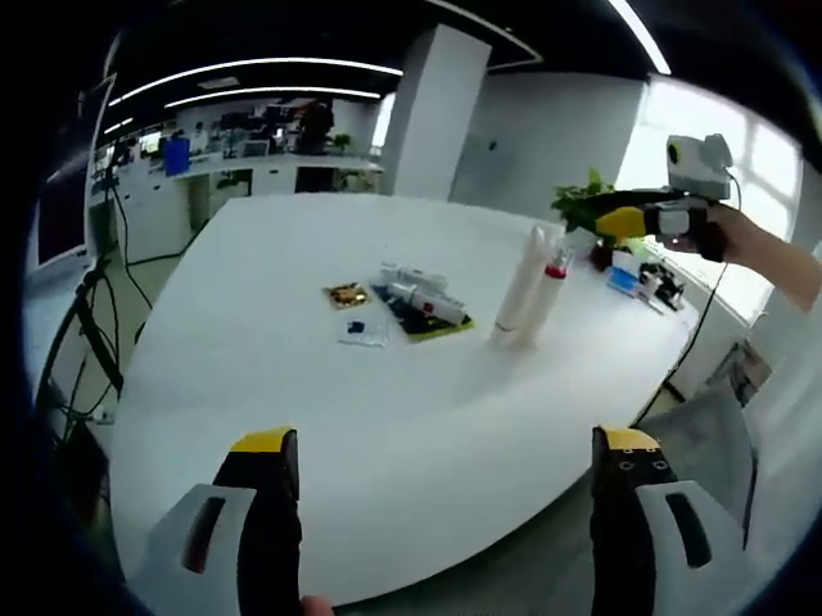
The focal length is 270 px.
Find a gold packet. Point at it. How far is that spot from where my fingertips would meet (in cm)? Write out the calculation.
Where the fingertips would meet: pixel (431, 420), depth ≈ 12.4 cm
Gold packet: pixel (347, 295), depth ≈ 41.1 cm
Forward = object depth - fingertip depth = 41.1 - 12.4 = 28.7 cm
Right of the fingertips ≈ -13.9 cm
Down from the fingertips ≈ -8.2 cm
Straight-line distance = sqrt(forward^2 + right^2 + down^2) = sqrt(28.7^2 + (-13.9)^2 + (-8.2)^2) = 32.9 cm
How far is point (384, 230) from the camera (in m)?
0.702
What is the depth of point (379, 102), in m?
4.304
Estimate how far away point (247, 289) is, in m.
0.361
